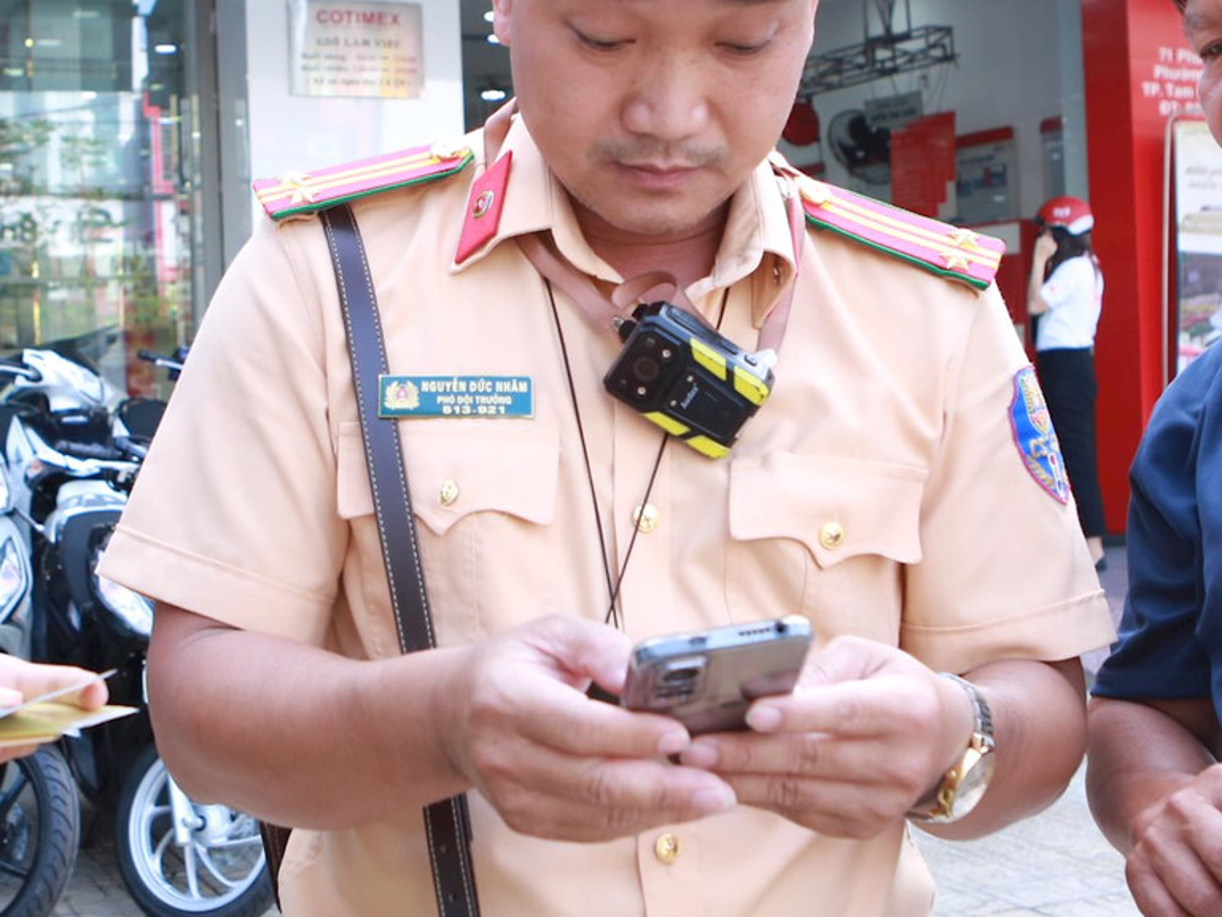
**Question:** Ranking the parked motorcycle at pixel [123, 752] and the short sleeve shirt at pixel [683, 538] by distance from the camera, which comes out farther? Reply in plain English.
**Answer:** Comparing how far the parked motorcycle at pixel [123, 752] and the short sleeve shirt at pixel [683, 538] are from the camera, the farther is the parked motorcycle.

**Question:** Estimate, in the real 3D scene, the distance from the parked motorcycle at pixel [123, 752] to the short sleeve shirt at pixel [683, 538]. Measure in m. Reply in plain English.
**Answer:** Between the parked motorcycle at pixel [123, 752] and the short sleeve shirt at pixel [683, 538], the distance is 2.59 m.

